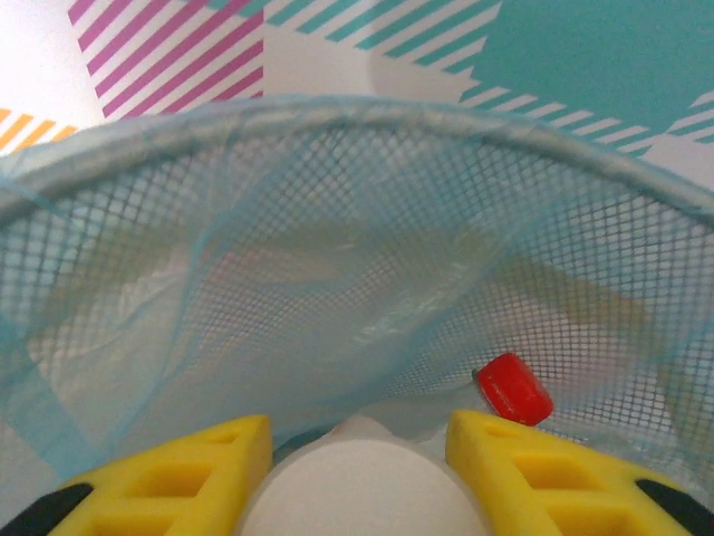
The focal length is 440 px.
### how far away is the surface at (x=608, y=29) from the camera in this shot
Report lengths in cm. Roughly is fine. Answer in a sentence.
Measured from the camera, the surface at (x=608, y=29) is 16 cm away.

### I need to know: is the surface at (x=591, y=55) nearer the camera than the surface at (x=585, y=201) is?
No.

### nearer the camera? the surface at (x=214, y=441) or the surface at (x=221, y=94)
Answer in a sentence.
Of the surface at (x=214, y=441) and the surface at (x=221, y=94), the shallower in depth is the surface at (x=214, y=441).

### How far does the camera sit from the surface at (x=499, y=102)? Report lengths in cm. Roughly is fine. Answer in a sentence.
The picture puts the surface at (x=499, y=102) at a depth of 19 cm.

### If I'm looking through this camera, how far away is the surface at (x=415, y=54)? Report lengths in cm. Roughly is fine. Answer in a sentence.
From the viewpoint of this photo, the surface at (x=415, y=54) is 18 cm away.

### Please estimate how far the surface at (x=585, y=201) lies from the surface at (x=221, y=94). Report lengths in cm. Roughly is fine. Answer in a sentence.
As the crow flies, the surface at (x=585, y=201) to the surface at (x=221, y=94) is 17 cm.

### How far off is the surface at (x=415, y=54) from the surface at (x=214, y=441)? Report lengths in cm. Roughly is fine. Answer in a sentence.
The direct distance between the surface at (x=214, y=441) and the surface at (x=415, y=54) works out to 16 cm.

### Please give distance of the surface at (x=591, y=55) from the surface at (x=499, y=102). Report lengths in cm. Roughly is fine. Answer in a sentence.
The surface at (x=499, y=102) lies at a distance from the surface at (x=591, y=55) of about 4 cm.

